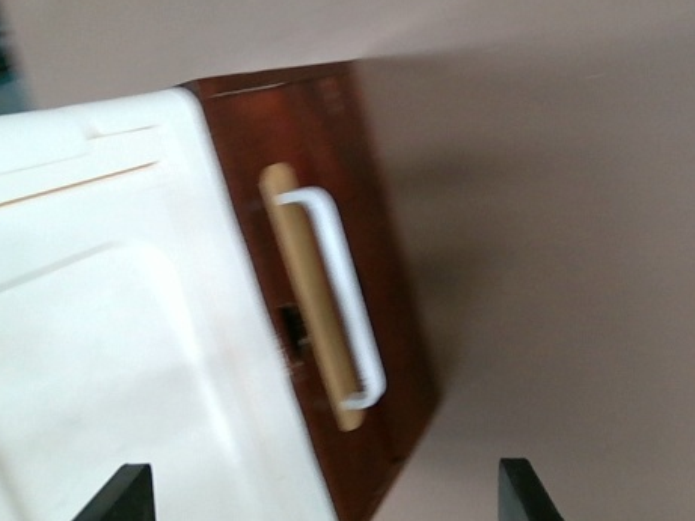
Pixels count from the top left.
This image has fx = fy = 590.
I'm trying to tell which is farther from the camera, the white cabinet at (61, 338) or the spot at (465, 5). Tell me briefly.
Probably the spot at (465, 5).
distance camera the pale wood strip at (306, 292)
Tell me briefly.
0.407 metres or so.
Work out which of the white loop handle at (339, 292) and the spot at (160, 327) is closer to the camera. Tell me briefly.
Closer: the spot at (160, 327)
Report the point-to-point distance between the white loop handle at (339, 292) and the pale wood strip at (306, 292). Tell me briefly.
Around 0.023 metres.
